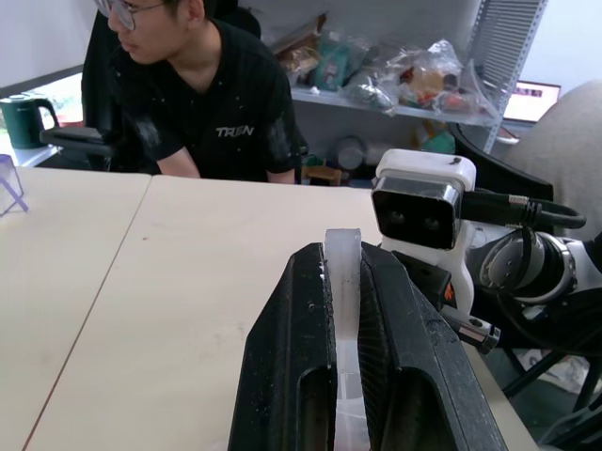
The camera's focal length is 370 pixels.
(1) If I'm looking through this camera, how far away is the point at [393, 302]? (Unit: m) Roughly is fine. Tell me briefly.
Solution: Estimated at 0.07 meters.
(2) Tell me the distance from the camera to the point at [473, 384]. (Unit: m) Roughly is fine. Tell me briefly.
Solution: 0.06 meters from the camera.
(3) Quick sanity check: the point at [239, 101] more than 0.6 meters out from the camera?
Solution: Yes
(4) distance camera the point at [17, 205]
(Unit: m) Roughly is fine. Tell me briefly.
Solution: Roughly 0.49 meters from the viewpoint.
(5) Work out how far the point at [33, 200] is from the camera's viewpoint. (Unit: m) Roughly is fine. Tell me briefly.
Solution: Maybe 0.50 meters.
(6) I'd like the distance from the camera to the point at [534, 182]. (Unit: m) Roughly is fine. Tell me briefly.
Solution: Somewhere near 0.73 meters.
(7) What's the depth to the point at [112, 111]? (Unit: m) Roughly is fine. Tell me briefly.
Solution: 0.99 meters.
